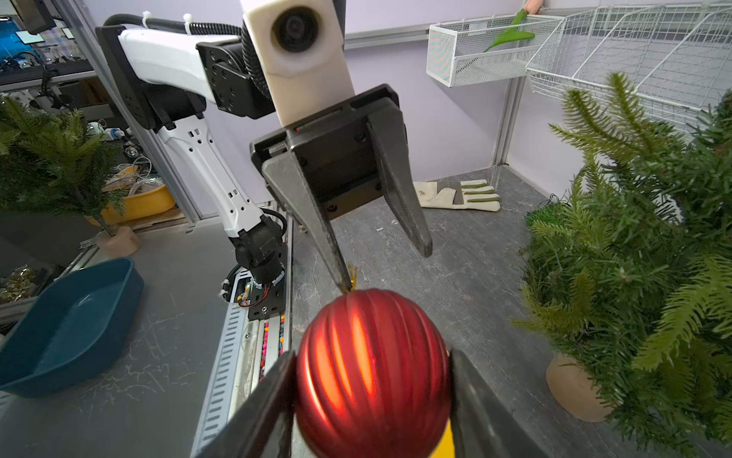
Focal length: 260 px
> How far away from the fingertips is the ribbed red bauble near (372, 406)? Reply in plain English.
29 millimeters from the fingertips.
